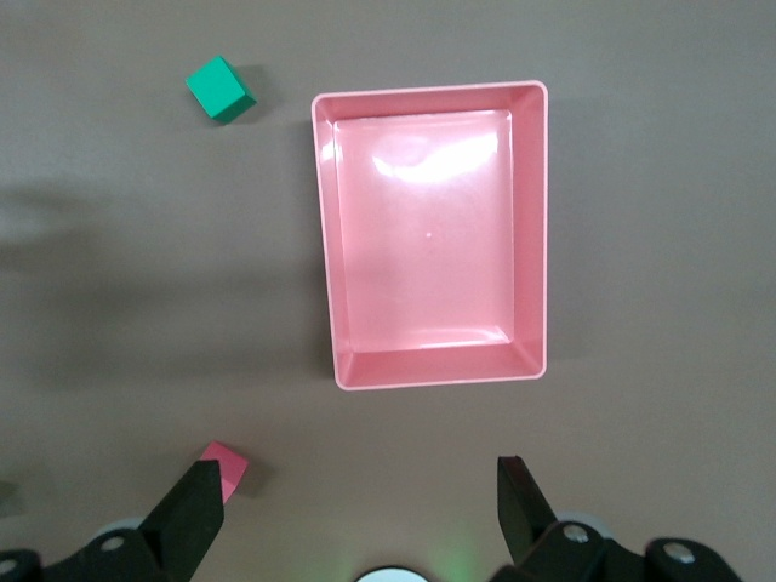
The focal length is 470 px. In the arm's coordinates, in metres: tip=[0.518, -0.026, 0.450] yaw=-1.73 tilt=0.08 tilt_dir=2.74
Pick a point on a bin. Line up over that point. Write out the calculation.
Bin: pixel (334, 327)
Where the gripper would land: (385, 271)
Error right in the image ≈ -0.058 m
Error up in the image ≈ -0.052 m
Image right, in the arm's axes = (cos(yaw), sin(yaw)) = (cos(-1.73), sin(-1.73)) = (-0.159, -0.987)
Image up, in the arm's axes = (-sin(yaw), cos(yaw)) = (0.987, -0.159)
Move = error right · image right + error up · image up = -0.058 · (-0.159, -0.987) + (-0.052) · (0.987, -0.159) = (-0.042, 0.066) m
Goal = tip + move = (0.518, -0.026) + (-0.042, 0.066) = (0.476, 0.040) m
Distance to move = √((-0.042)² + 0.066²) = 0.078 m
Already lined up (within 0.02 m)? 0.078 ≥ 0.02, so no
